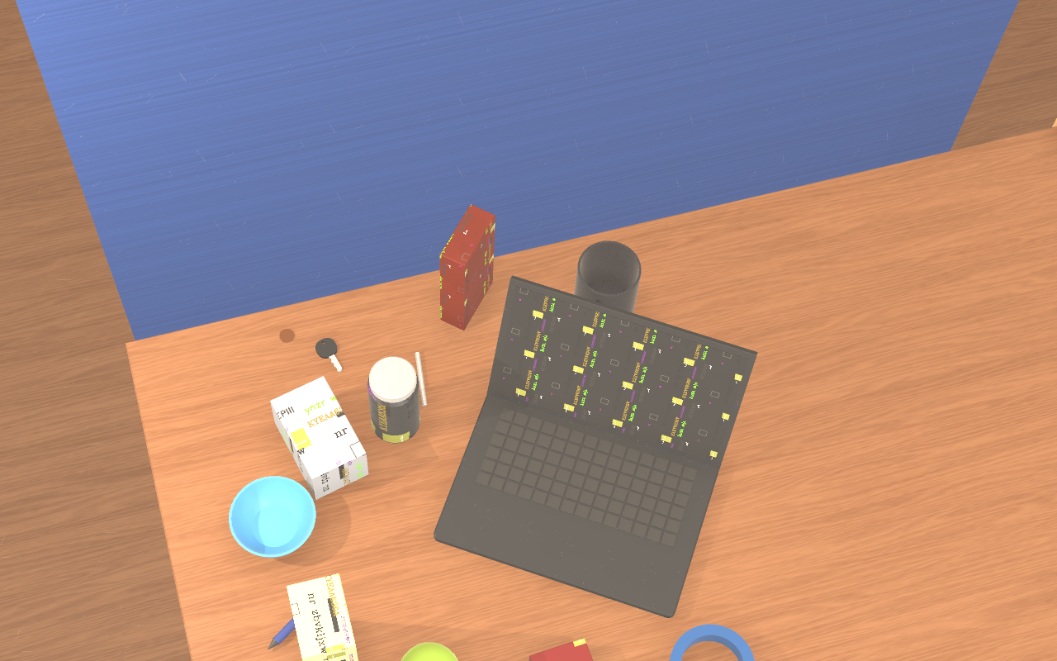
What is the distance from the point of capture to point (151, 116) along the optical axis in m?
2.243

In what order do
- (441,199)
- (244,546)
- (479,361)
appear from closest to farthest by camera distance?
(244,546), (479,361), (441,199)

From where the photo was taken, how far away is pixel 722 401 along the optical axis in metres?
2.177

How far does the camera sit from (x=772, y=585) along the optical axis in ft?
7.173

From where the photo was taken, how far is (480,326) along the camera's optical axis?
7.672ft

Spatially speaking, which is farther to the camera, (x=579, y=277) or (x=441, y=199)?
(x=441, y=199)

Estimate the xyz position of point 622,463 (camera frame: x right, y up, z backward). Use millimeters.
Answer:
(120, -171, -2241)

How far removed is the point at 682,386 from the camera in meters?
2.181

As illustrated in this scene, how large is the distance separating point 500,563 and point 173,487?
0.426 meters

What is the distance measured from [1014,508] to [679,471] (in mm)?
435

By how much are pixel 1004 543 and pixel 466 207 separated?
3.104ft

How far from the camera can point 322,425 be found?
7.176 ft

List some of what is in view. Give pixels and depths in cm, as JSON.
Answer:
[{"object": "box", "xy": [466, 267], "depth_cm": 219.2}]

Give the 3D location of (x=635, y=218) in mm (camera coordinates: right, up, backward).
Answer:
(174, 182, -2849)

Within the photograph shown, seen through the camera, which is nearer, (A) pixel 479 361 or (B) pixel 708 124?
(A) pixel 479 361

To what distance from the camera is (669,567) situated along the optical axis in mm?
2179

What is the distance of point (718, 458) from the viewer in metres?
2.233

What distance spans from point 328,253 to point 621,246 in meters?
0.573
